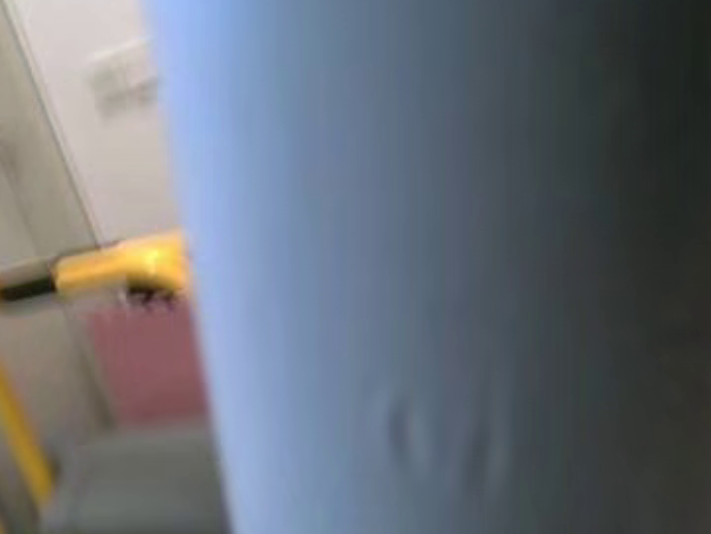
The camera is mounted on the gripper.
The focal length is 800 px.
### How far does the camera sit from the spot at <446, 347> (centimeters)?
6.4cm

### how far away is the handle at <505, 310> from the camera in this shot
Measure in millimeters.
62mm

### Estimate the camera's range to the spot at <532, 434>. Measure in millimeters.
64mm

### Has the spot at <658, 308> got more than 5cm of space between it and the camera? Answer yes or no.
yes

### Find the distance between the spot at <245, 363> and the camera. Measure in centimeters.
7.9cm

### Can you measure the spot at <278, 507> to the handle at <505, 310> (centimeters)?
3.4cm

